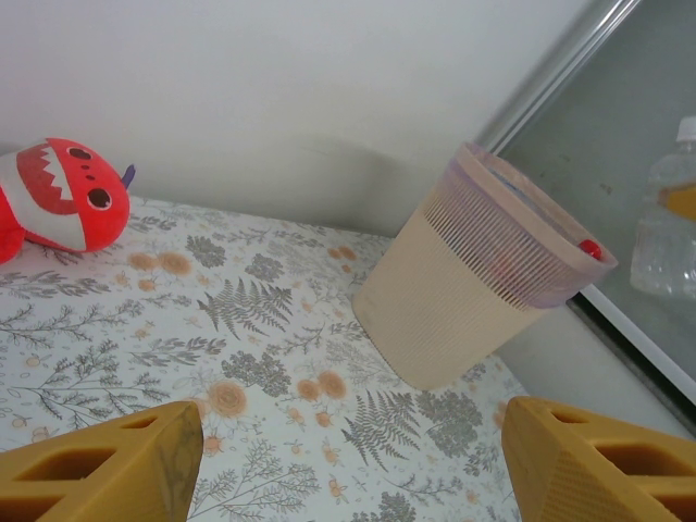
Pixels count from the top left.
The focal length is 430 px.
Of point (315, 452) and point (60, 422), the more remote from the camera is point (315, 452).
The vector from point (228, 321) to point (487, 272) has a length of 32.3cm.
The distance separating point (124, 392) and point (315, 452) is roughly 20.3cm.
The distance from the camera to point (102, 307) is 43.7cm.
Measured from the camera, the closer of point (228, 321) and point (424, 389) is point (228, 321).
